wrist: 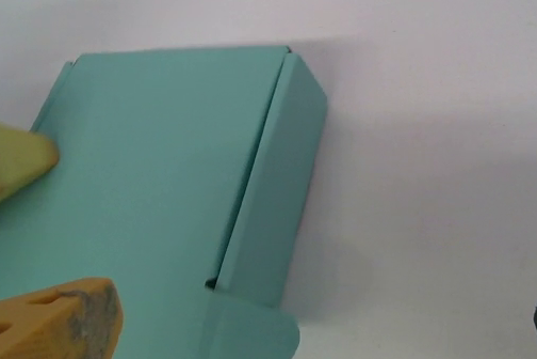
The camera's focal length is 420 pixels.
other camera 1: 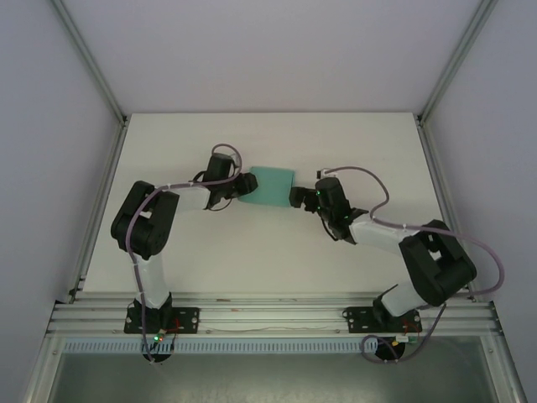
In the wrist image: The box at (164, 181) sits 10.9 cm from the gripper's fingertips.
